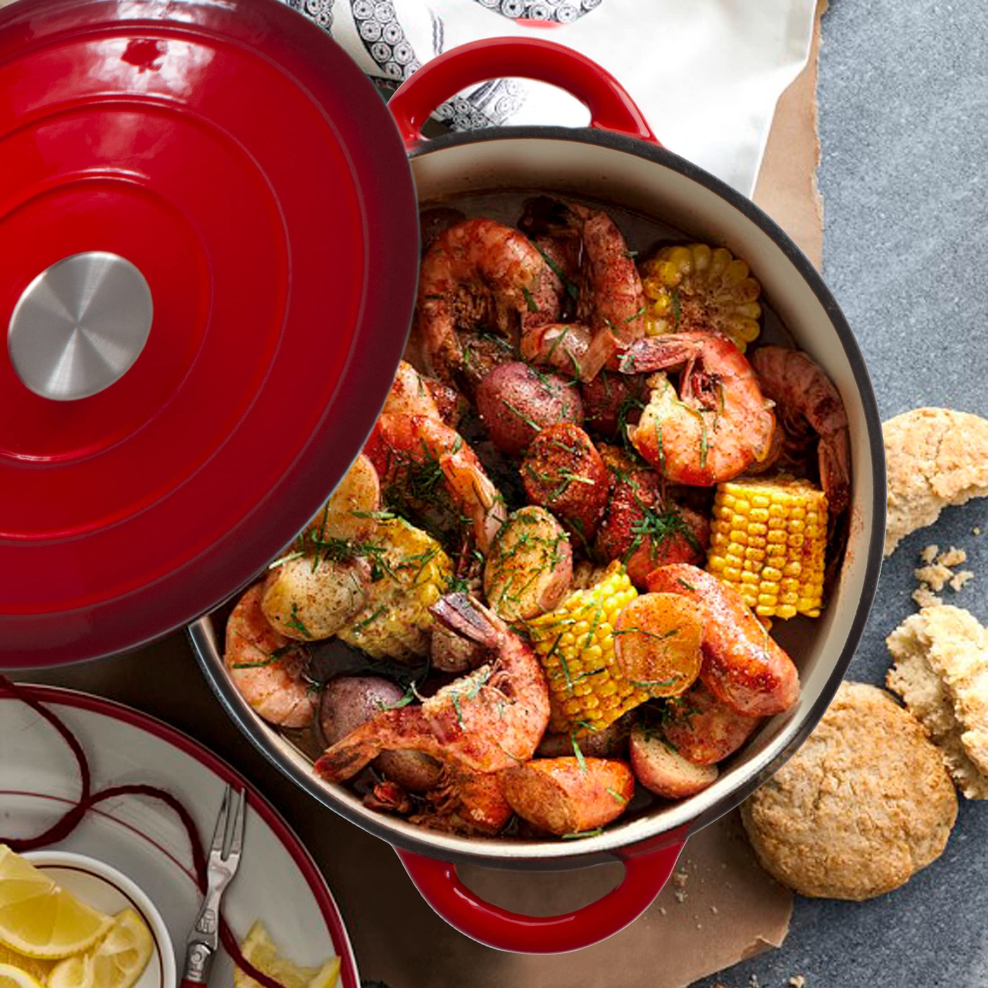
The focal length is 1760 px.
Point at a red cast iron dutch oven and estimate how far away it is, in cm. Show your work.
Pixel: (813, 329)
Edge pixels: (585, 945), (626, 94)
Size in pixels = √((626 − 585)² + (945 − 94)²) = 852 px
True size ≈ 32.0 cm
Depth = focal length × true size / size in pixels = 1760 × 32.0 / 852 = 66.1 cm
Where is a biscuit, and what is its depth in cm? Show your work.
Pixel: (853, 801)
Edge pixels: (787, 884), (919, 724)
Size in pixels = √((919 − 787)² + (884 − 724)²) = 207 px
True size ≈ 8.6 cm
Depth = focal length × true size / size in pixels = 1760 × 8.6 / 207 = 73.1 cm
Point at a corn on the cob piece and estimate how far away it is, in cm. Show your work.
Pixel: (586, 655)
Edge pixels: (578, 730), (614, 562)
Size in pixels = √((614 − 578)² + (730 − 562)²) = 172 px
True size ≈ 6.4 cm
Depth = focal length × true size / size in pixels = 1760 × 6.4 / 172 = 65.5 cm
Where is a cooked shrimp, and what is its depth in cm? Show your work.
Pixel: (461, 707)
Edge pixels: (329, 779), (536, 663)
Size in pixels = √((536 − 329)² + (779 − 663)²) = 237 px
True size ≈ 8.7 cm
Depth = focal length × true size / size in pixels = 1760 × 8.7 / 237 = 64.6 cm
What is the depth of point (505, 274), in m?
0.680
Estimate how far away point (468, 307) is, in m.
0.693
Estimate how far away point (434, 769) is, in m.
0.670
